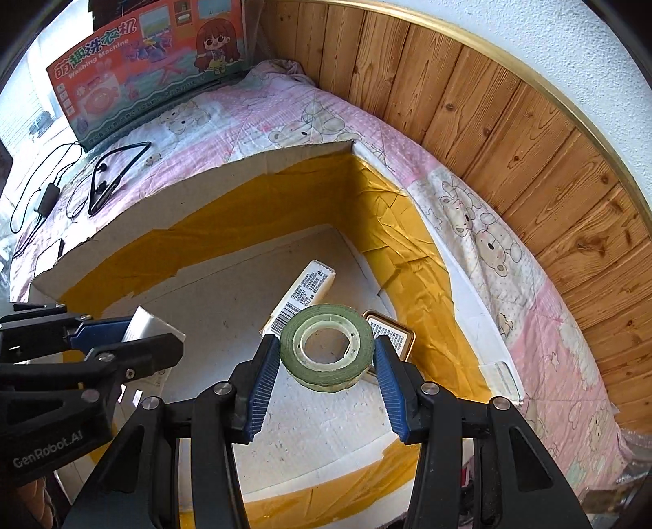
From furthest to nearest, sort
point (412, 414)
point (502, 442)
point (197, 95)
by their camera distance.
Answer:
point (197, 95), point (412, 414), point (502, 442)

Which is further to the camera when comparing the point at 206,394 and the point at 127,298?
the point at 127,298

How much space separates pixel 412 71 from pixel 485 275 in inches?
12.92

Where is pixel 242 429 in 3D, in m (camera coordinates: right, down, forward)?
(-0.026, 0.048, 0.064)

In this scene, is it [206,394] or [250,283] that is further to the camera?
[250,283]

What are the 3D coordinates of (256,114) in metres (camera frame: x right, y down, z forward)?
(-0.122, -0.285, 0.365)

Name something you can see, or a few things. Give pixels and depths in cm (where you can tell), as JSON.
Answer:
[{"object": "black neckband earphone", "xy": [110, 179]}, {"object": "cream carton", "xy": [300, 296], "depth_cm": 18.6}, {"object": "box", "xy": [162, 195], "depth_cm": 13.9}, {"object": "pink bear-print quilt", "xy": [253, 114], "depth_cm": 36.7}, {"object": "gold tin", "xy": [393, 334]}, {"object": "toy washing-machine carton", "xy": [147, 69]}]

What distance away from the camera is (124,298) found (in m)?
0.192

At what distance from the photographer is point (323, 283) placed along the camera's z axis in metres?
0.192

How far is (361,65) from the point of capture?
13.02 inches

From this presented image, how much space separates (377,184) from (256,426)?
169mm

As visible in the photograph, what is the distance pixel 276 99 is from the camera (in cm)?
38.5

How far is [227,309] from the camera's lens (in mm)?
228

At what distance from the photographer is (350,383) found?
4.33 inches

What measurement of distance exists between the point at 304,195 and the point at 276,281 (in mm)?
88

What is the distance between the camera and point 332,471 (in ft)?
0.572

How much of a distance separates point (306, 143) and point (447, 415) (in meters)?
0.377

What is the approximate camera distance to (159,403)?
63 mm
